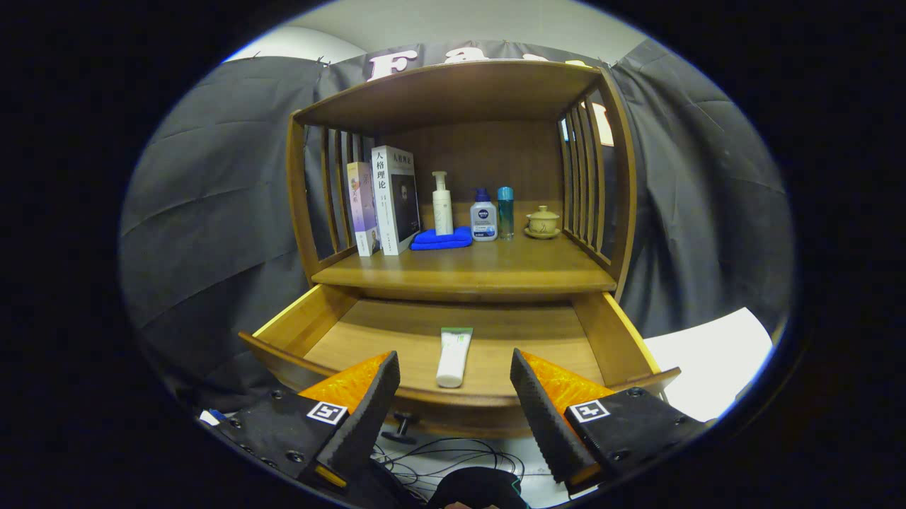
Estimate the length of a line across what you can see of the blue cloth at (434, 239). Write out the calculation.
Actual span ≈ 12.8 cm
Edges: (412, 241), (470, 236)
Span in the image = √((470 - 412)² + (241 - 236)²) = 58 px
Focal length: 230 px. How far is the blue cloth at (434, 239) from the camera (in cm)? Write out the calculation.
Depth = focal length × actual span / span in the image = 230 × 12.8 / 58 = 50.8 cm
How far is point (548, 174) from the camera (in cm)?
53.9
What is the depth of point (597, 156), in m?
0.302
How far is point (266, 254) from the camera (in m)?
0.681
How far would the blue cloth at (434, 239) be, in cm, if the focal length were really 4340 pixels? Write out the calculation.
Depth = focal length × actual span / span in the image = 4340 × 12.8 / 58 = 957.8 cm
